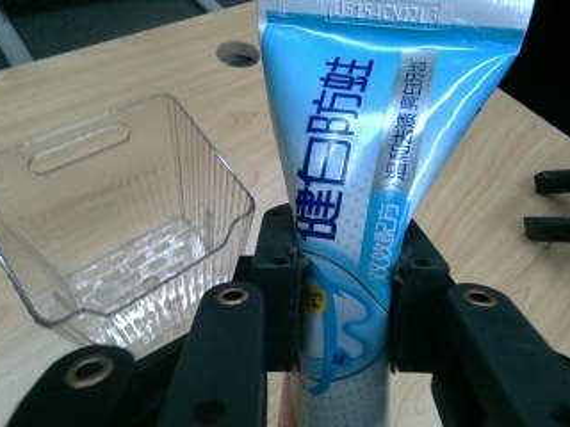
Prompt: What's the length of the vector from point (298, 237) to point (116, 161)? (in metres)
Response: 0.183 meters

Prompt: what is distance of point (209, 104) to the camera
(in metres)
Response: 0.389 meters

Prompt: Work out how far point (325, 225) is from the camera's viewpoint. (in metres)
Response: 0.081 meters

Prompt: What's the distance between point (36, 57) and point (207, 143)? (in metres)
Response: 1.396 meters

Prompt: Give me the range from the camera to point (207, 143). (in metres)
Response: 0.212 meters

